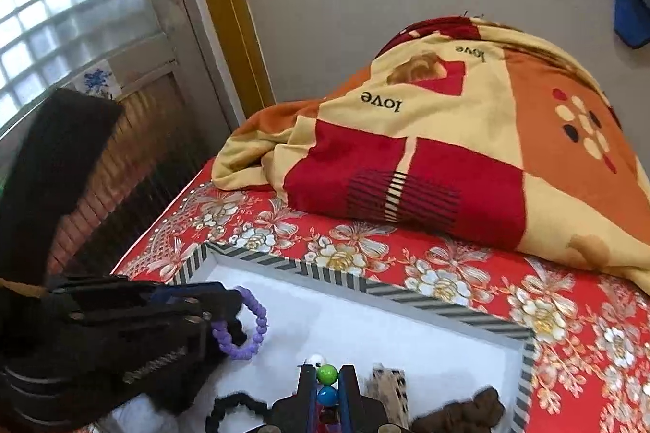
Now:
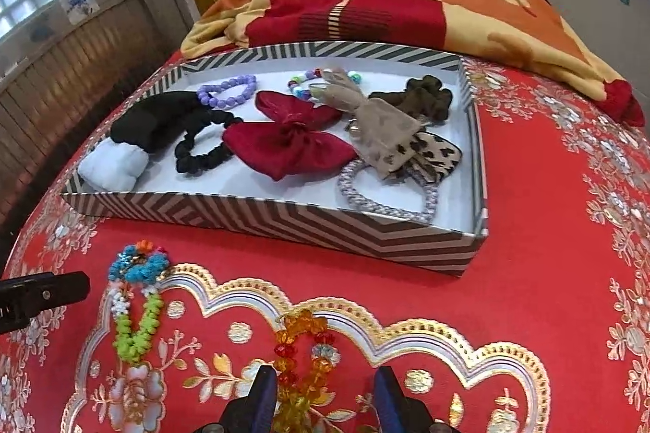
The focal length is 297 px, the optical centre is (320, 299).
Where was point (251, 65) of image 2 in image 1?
[288, 277]
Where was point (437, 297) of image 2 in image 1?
out of view
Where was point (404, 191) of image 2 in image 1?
out of view
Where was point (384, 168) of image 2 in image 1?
out of view
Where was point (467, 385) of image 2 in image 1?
out of view
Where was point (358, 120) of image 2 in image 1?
out of view
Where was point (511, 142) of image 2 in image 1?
out of view
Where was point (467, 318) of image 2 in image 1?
out of view
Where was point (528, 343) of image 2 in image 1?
out of view
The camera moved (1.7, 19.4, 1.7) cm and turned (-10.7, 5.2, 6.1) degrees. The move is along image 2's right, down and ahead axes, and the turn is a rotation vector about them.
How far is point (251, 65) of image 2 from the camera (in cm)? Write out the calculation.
In image 1: (288, 277)
Lens distortion: too large to triangulate
Depth ≈ 25.0 cm
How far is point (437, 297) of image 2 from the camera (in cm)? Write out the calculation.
In image 1: out of view, so can't triangulate
Depth ≈ 13.8 cm
